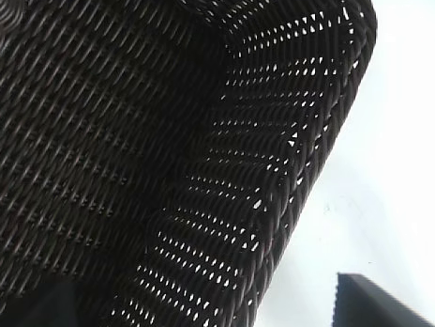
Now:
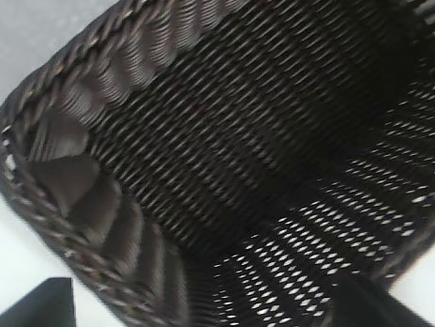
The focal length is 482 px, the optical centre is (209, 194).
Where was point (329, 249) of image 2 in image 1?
[188, 291]
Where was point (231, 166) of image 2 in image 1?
[59, 232]
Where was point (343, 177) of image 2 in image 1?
[186, 198]
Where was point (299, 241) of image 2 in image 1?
[159, 288]
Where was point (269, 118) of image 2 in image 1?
[84, 164]
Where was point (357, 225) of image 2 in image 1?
[208, 253]
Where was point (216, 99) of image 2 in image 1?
[11, 165]
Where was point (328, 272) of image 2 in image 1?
[191, 321]
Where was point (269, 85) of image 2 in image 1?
[70, 128]
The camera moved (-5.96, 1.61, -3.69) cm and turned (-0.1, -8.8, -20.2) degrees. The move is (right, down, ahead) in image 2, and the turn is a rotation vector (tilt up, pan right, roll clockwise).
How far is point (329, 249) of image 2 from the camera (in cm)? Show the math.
Match in image 1: (188, 291)
Lens distortion: small
Without the rotation = (188, 291) rotated by (0.1, 8.8, 20.2) degrees = (229, 290)
Disparity in x = 229 − 329 = -100 px
Pixels from centre = 229 − 209 = 20 px
Depth = (focal length × move right − pixels from centre × move ahead) ÷ disparity = (482 × (-5.96) − 20 × (-3.69)) ÷ (-100) = (-2872.72 − (-73.8)) ÷ (-100) = -2798.92 ÷ (-100) = 28.0 cm
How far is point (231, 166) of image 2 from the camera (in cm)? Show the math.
Match in image 1: (59, 232)
Lens distortion: small
Without the rotation = (59, 232) rotated by (0.1, 8.8, 20.2) degrees = (132, 190)
Disparity in x = 132 − 231 = -99 px
Pixels from centre = 132 − 209 = -77 px
Depth = (focal length × move right − pixels from centre × move ahead) ÷ disparity = (482 × (-5.96) − (-77) × (-3.69)) ÷ (-99) = (-2872.72 − 284.13) ÷ (-99) = -3156.85 ÷ (-99) = 31.9 cm
